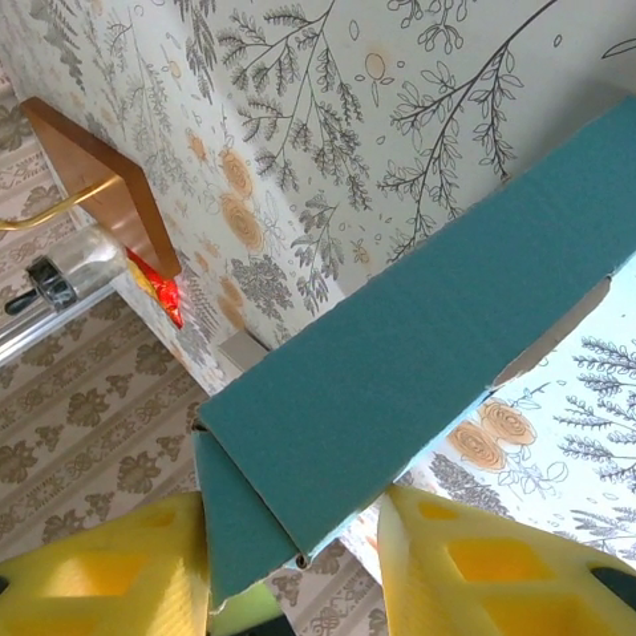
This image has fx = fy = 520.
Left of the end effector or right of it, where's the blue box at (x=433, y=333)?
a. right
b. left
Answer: a.
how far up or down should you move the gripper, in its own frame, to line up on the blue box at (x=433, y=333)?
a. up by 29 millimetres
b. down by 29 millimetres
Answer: a.
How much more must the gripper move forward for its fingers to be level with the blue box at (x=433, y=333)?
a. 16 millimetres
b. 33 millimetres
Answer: a.
